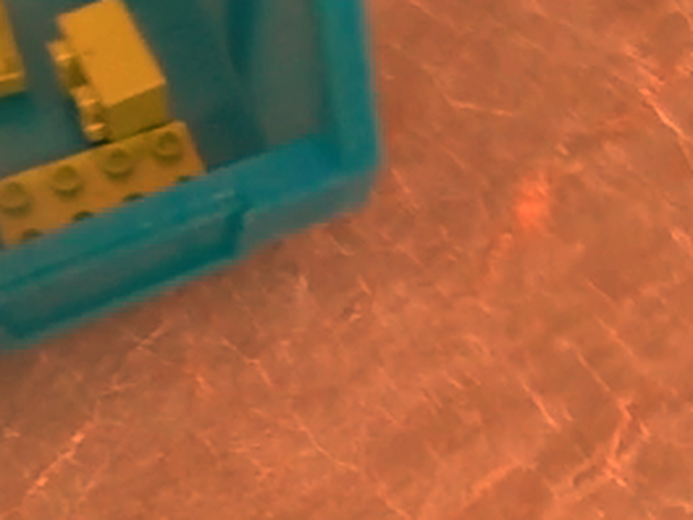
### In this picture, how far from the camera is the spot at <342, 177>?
0.282 metres

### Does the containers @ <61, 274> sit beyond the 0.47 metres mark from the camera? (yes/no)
no

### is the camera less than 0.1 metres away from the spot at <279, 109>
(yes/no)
no

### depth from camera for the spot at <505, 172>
0.352 metres

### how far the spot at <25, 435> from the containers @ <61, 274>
0.065 metres

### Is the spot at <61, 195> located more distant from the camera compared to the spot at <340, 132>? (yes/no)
yes

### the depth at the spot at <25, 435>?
0.302 metres

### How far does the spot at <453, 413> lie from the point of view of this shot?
0.320 metres

